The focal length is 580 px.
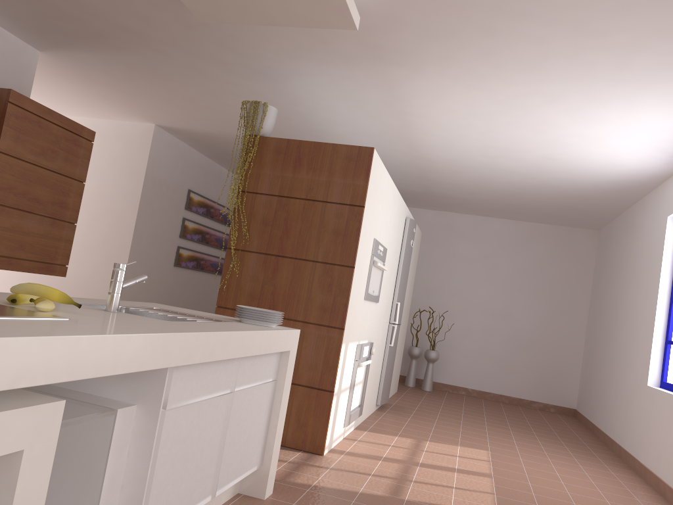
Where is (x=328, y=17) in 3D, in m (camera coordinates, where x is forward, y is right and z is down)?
(2.92, -0.04, -1.18)

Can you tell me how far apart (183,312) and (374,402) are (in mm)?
3167

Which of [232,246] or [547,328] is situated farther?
[547,328]

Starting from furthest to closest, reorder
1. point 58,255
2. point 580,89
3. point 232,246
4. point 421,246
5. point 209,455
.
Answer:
point 421,246, point 58,255, point 232,246, point 580,89, point 209,455

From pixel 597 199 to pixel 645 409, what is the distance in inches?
93.0

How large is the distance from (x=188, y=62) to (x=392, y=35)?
168 centimetres

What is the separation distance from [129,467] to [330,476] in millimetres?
1710

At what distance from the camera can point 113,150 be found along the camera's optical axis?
20.6 feet

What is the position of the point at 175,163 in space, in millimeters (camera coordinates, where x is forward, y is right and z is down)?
(6690, -1852, -1022)

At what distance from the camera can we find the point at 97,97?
5.55 m

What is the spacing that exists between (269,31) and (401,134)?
6.20 feet

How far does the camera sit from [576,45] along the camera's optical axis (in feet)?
10.1

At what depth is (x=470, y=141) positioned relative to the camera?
4.98 meters

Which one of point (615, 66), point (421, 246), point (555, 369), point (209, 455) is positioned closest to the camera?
point (209, 455)

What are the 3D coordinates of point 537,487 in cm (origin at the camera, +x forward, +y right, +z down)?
(377, 130, 152)

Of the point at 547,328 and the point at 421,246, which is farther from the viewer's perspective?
the point at 421,246

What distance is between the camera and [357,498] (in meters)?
2.97

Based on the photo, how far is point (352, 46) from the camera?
3.52m

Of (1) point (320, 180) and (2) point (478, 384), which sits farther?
(2) point (478, 384)

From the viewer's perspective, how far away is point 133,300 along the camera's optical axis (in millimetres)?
6258

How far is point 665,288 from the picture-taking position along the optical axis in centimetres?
489

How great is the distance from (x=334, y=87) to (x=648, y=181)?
3.07m

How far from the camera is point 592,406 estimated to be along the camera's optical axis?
6.74 meters
